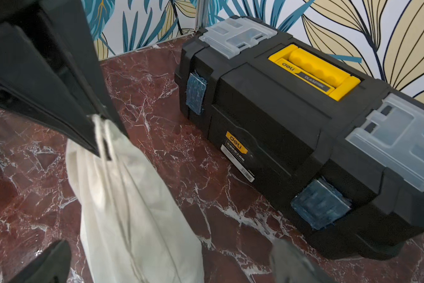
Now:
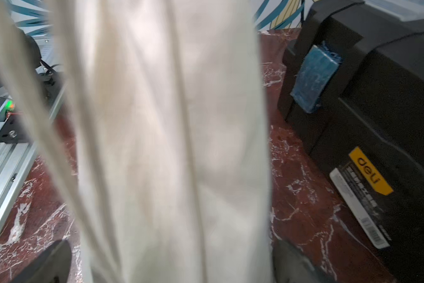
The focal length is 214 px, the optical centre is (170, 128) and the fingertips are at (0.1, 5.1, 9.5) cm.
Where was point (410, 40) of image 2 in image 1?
[234, 71]
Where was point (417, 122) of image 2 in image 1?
[246, 115]
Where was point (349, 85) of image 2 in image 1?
[214, 97]
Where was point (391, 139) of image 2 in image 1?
[239, 124]
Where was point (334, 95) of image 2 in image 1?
[209, 103]
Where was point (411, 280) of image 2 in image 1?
[266, 192]
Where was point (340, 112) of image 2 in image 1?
[214, 113]
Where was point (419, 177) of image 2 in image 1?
[254, 143]
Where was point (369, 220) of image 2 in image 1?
[244, 169]
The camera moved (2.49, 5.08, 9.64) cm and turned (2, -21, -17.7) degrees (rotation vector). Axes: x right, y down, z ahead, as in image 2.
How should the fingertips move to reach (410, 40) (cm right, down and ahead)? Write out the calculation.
Same point in image 1: (234, 71)
Lens distortion: small
Without the rotation = (234, 71) rotated by (-2, 21, 17.7) degrees = (351, 108)
Disparity in y = 108 - 40 = 68 px
Pixels from centre = 108 - 128 = -20 px
Depth = (focal length · move down - pixels from centre · move ahead) / disparity = (214 · 5.08 - (-20) · 9.64) / 68 = (1087.12 - (-192.8)) / 68 = 1279.92 / 68 = 18.8 cm
Right of the camera ≈ 21.2 cm
Down from the camera ≈ -7.2 cm
From the fingertips = (right, down, depth) - fingertips = (21.2, -7.2, 18.8) - (0.1, 5.1, 9.5) = (21.1, -12.3, 9.3) cm
Between the fingers? no
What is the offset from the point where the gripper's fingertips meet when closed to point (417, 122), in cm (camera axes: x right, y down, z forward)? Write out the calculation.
Same point in image 1: (246, 115)
Lens distortion: small
Without the rotation = (246, 115) rotated by (-2, 21, 17.7) degrees = (351, 164)
Disparity in x = 351 - 417 = -66 px
Pixels from centre = 351 - 170 = 181 px
Depth = (focal length · move right - pixels from centre · move ahead) / disparity = (214 · 2.49 - 181 · 9.64) / (-66) = (532.86 - 1744.84) / (-66) = -1211.98 / (-66) = 18.4 cm
Right of the camera = (x - centre x) · depth / focal length = (417 - 170) · 18.4 / 214 = 21.2 cm
Down from the camera = (y - centre y) · depth / focal length = (122 - 128) · 18.4 / 214 = -0.5 cm
From the fingertips = (right, down, depth) - fingertips = (21.2, -0.5, 18.4) - (0.1, 5.1, 9.5) = (21.1, -5.6, 8.9) cm
Between the fingers? no
